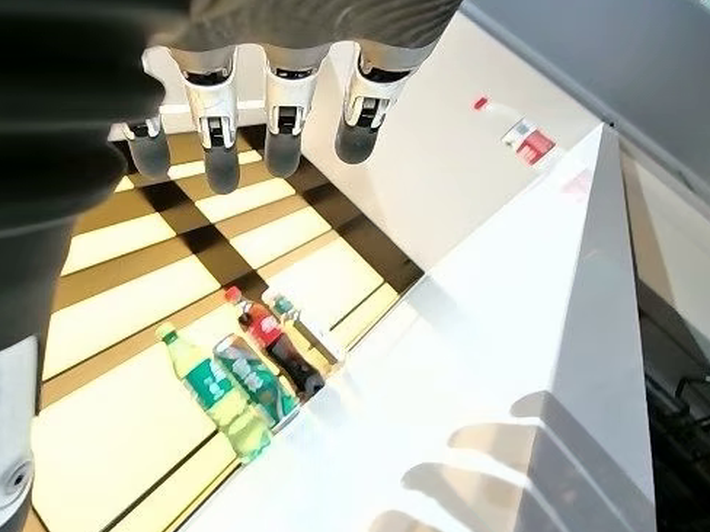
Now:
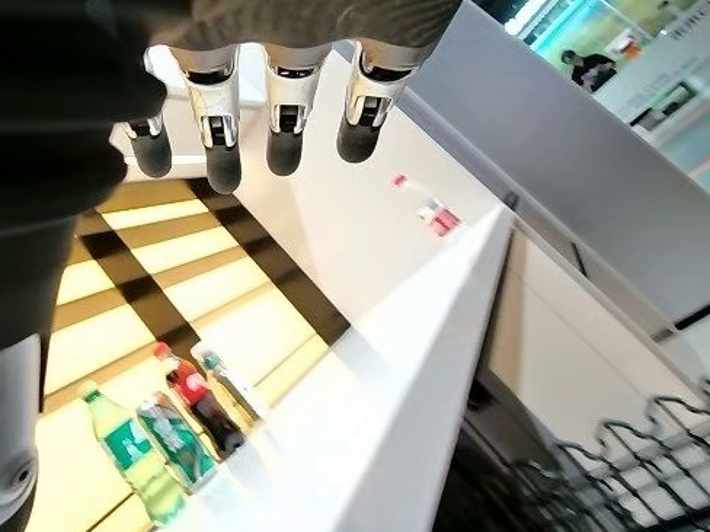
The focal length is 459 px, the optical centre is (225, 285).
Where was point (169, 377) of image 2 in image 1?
[242, 319]
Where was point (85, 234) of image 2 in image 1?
[144, 185]
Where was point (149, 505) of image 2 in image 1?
[234, 442]
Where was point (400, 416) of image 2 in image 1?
[580, 296]
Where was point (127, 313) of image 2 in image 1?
[193, 263]
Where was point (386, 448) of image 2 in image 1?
[577, 324]
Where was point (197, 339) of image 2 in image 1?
[265, 286]
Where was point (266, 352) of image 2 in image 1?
[336, 300]
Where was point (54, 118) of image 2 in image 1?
on the gripper
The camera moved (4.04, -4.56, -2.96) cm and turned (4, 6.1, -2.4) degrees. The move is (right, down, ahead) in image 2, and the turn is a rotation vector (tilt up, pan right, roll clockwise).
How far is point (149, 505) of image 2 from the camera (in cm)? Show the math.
In image 1: (234, 442)
Lens distortion: small
Without the rotation = (234, 442) rotated by (-4, -6.1, 2.4) degrees = (177, 479)
Shift in x = 177 - 149 = 28 px
Pixels from centre = 177 - 225 = -48 px
Depth = (focal length * move right - pixels from centre * move ahead) / shift = (459 * 4.04 - (-48) * (-2.96)) / 28 = (1854.36 - 142.08) / 28 = 1712.28 / 28 = 61.2 cm
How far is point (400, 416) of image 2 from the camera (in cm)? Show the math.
In image 1: (580, 296)
Lens distortion: small
Without the rotation = (580, 296) rotated by (-4, -6.1, 2.4) degrees = (508, 339)
Shift in x = 508 - 400 = 108 px
Pixels from centre = 508 - 225 = 283 px
Depth = (focal length * move right - pixels from centre * move ahead) / shift = (459 * 4.04 - 283 * (-2.96)) / 108 = (1854.36 - (-837.68)) / 108 = 2692.04 / 108 = 24.9 cm
